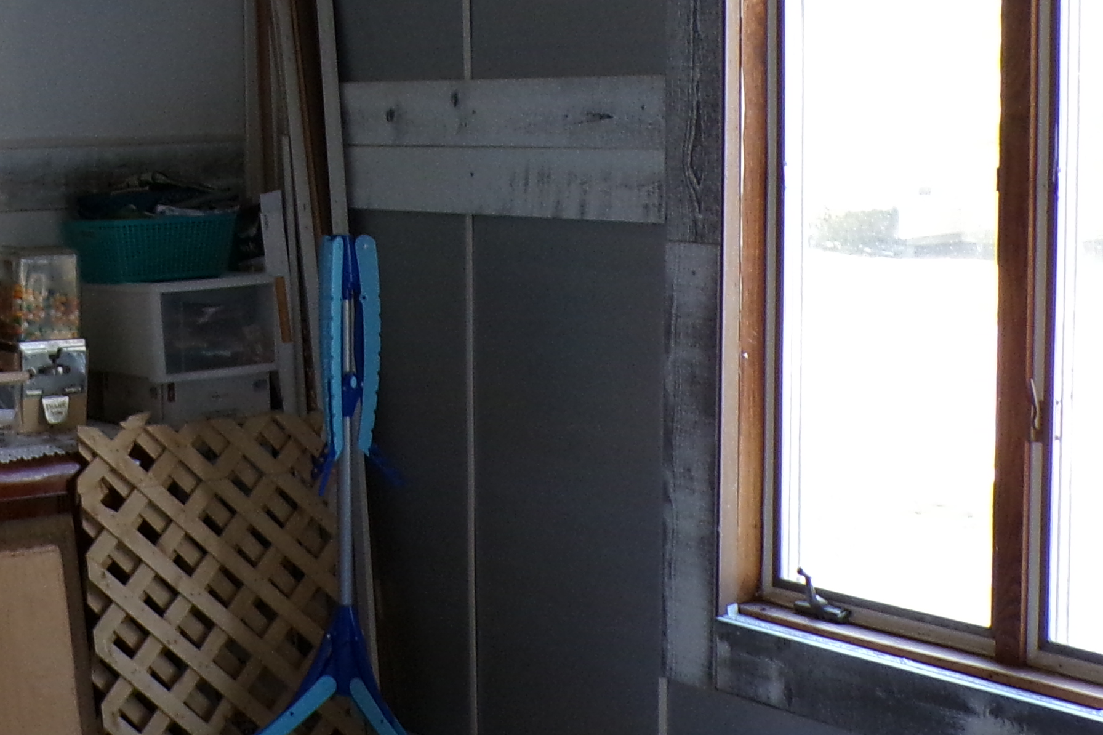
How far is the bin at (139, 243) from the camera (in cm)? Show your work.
Endpoints: (66, 240), (234, 232)
Actual size ≈ 36.0 cm
Size in pixels = √((234 - 66)² + (240 - 232)²) = 168 px
Focal length ≈ 2210 px
Depth = focal length × actual size / size in pixels = 2210 × 36.0 / 168 = 473.6 cm
